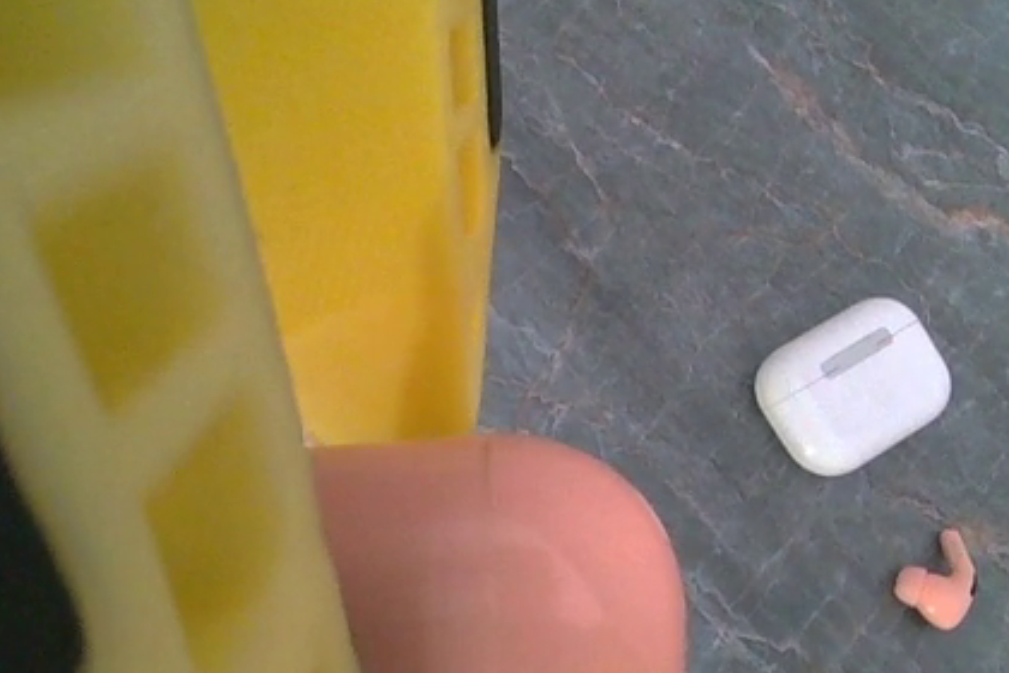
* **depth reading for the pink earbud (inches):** 11.3
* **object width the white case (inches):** 2.3
